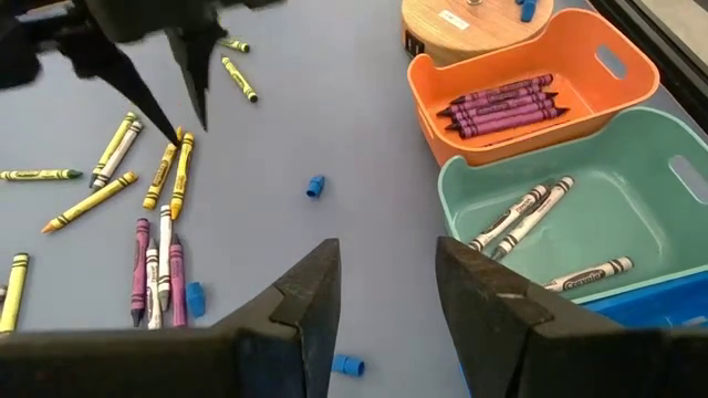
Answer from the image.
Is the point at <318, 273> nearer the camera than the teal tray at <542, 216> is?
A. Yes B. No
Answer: A
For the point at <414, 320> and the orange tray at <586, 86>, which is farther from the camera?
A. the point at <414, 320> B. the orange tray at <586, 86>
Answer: B
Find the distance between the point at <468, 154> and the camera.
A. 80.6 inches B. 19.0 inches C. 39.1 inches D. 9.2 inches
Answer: D
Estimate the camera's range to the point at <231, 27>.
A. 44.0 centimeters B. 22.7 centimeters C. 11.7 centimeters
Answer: A
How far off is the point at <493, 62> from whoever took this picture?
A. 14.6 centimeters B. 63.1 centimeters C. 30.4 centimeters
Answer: C
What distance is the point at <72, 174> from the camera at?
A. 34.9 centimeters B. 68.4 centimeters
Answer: A
